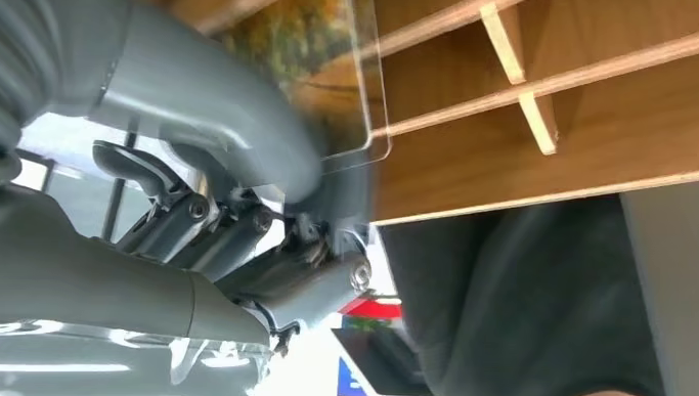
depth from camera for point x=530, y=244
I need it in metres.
0.635 m

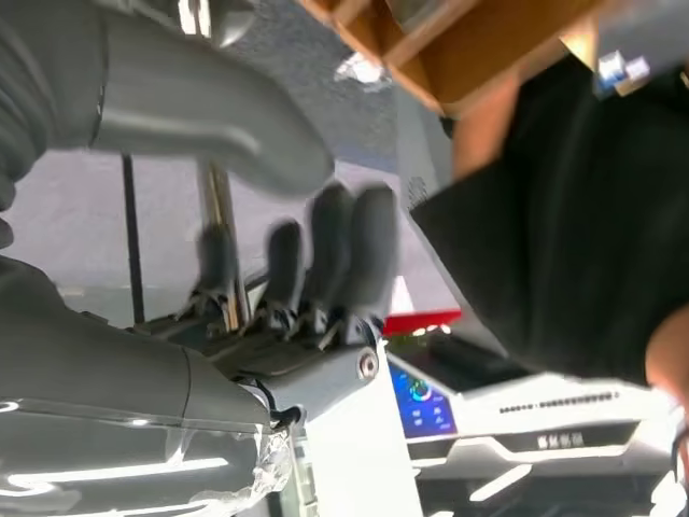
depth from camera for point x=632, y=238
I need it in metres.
0.607 m

